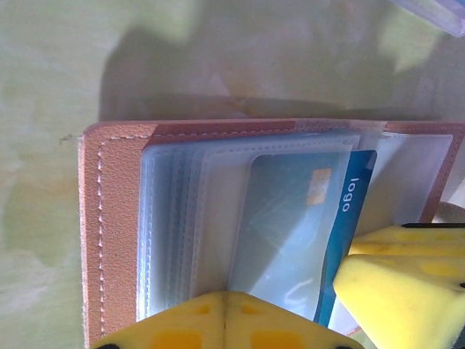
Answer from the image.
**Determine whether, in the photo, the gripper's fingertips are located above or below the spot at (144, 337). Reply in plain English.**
In the photo, the gripper's fingertips are above the spot at (144, 337).

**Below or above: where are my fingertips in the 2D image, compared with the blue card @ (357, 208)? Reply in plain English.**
In the 2D image, the fingertips are below the blue card @ (357, 208).

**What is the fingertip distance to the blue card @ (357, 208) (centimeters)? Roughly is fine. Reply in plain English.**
Measured at the fingertips, my distance to the blue card @ (357, 208) is 5 cm.

